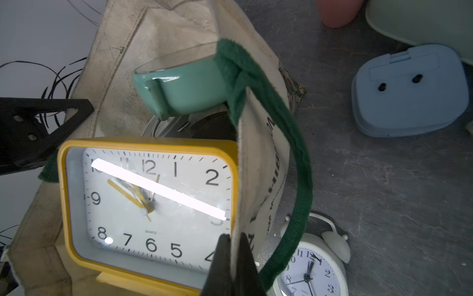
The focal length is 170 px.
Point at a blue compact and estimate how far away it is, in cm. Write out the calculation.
Position in the image: (409, 87)
Edge pixels: (398, 52), (419, 133)
Span in pixels = √((419 − 398)² + (133 − 52)²) = 84 px
Actual span ≈ 9.1 cm
Depth = focal length × actual span / span in pixels = 170 × 9.1 / 84 = 18.4 cm
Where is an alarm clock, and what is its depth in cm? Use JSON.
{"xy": [150, 192], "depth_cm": 12.0}
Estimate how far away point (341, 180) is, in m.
0.232
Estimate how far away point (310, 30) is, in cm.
29.3
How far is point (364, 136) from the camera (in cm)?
22.8
